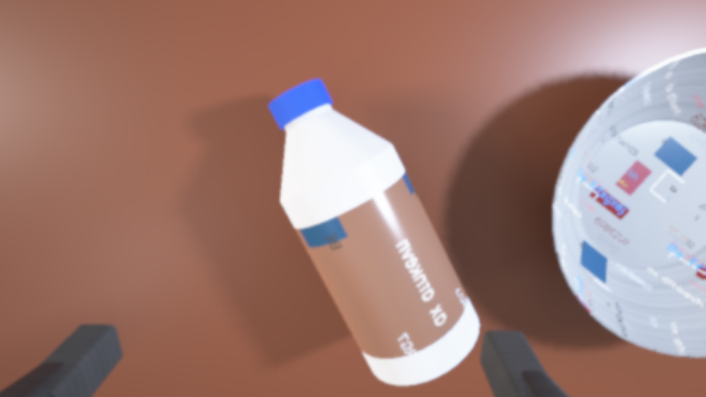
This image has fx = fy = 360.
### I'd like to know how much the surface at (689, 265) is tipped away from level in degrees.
40 deg

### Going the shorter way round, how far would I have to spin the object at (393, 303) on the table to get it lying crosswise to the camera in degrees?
63 deg

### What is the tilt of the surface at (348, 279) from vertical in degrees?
63 deg

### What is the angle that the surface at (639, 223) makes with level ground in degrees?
0 deg

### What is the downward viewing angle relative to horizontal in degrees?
78 deg

